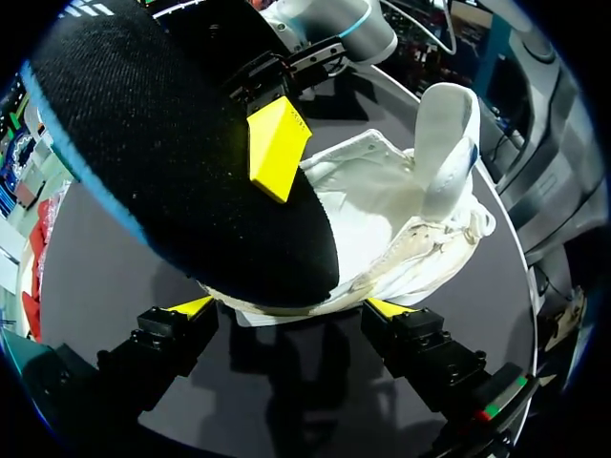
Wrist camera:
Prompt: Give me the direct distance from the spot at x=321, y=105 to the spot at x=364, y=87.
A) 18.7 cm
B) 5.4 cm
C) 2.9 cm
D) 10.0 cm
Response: A

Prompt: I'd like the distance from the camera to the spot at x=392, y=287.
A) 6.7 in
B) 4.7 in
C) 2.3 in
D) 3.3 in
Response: B

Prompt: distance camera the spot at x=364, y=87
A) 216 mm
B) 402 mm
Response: B

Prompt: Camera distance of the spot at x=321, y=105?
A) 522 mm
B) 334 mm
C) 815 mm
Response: B

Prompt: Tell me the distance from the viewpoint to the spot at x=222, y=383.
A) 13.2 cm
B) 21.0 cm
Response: A

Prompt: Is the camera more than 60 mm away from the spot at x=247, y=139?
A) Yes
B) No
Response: A

